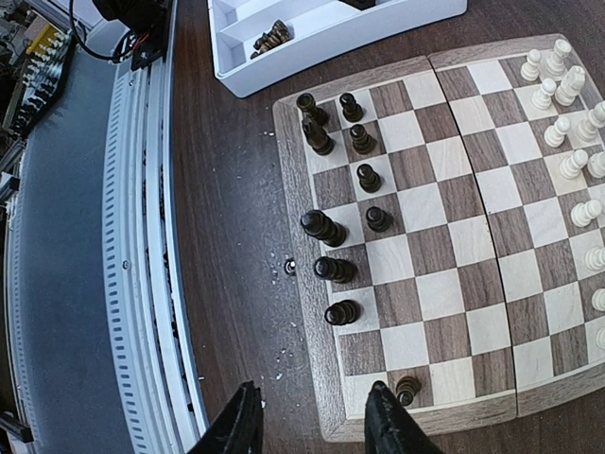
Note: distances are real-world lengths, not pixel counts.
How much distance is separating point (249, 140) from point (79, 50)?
622mm

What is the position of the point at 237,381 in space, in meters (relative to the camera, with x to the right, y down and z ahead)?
(-0.063, 0.141, 0.262)

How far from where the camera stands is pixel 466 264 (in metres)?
0.196

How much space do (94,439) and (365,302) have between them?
0.429 meters

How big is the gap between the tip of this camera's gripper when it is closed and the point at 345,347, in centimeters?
12.8

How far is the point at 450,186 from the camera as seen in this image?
0.685 feet

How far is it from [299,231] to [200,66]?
26.9cm

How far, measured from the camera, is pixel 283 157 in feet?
0.855

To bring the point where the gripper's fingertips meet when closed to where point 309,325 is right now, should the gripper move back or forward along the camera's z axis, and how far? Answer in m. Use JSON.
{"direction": "forward", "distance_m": 0.134}

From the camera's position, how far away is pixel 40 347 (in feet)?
1.261

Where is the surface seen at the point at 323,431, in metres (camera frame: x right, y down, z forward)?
(0.012, 0.153, 0.204)

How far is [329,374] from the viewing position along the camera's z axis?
213mm

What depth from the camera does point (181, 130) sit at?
0.345 metres

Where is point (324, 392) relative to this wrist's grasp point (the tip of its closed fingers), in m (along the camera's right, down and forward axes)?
(0.011, 0.067, 0.119)

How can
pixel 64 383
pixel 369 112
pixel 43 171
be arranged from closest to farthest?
pixel 369 112 → pixel 64 383 → pixel 43 171

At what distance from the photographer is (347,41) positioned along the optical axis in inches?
10.78

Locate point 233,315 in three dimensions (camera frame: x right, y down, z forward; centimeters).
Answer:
(-6.6, 8.1, 27.5)

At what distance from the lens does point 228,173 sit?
307 mm

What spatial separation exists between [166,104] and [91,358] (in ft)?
1.139

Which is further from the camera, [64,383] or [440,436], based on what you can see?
[64,383]

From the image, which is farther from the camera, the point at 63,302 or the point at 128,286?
the point at 63,302

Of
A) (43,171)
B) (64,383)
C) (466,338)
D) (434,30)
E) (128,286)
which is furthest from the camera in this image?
(43,171)

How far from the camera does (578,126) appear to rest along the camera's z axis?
174 millimetres

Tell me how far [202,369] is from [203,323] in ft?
0.149

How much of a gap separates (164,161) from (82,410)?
14.60 inches

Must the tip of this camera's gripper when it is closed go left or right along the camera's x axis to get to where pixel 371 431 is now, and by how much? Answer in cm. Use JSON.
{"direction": "right", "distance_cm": 1.7}

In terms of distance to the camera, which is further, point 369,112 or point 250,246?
point 250,246
